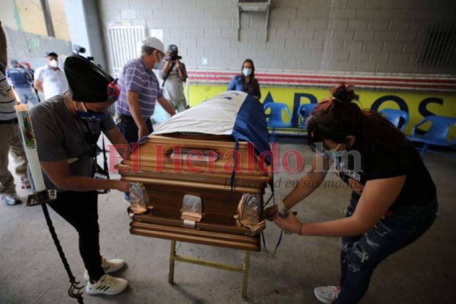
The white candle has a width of 0.04 m.
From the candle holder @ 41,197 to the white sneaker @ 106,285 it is 1.03 m.
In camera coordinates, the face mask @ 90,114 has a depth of 1.42 m.
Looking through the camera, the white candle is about 1.02 m away.
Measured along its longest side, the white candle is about 0.32 m.
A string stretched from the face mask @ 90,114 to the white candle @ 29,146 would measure 0.43 m.
